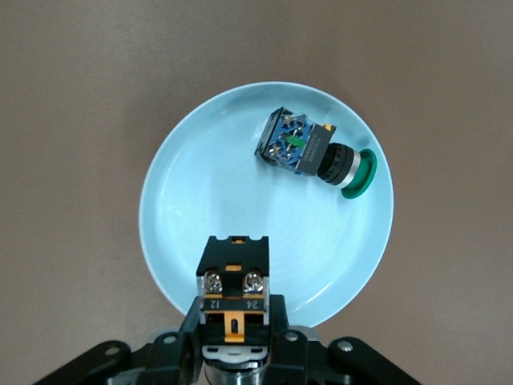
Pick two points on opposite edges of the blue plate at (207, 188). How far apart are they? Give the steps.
True size ≈ 18.2 cm
Edge pixels: (142, 188), (392, 214)
Size in pixels = √((392 - 142)² + (214 - 188)²) = 251 px
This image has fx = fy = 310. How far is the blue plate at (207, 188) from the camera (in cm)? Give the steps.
Depth = focal length × true size / size in pixels = 310 × 18.2 / 251 = 22.5 cm
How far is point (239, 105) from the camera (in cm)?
20.9
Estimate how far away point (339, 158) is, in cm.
20.8
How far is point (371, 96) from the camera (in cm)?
24.0
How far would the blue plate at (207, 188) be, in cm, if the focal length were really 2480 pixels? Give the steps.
Depth = focal length × true size / size in pixels = 2480 × 18.2 / 251 = 179.8 cm
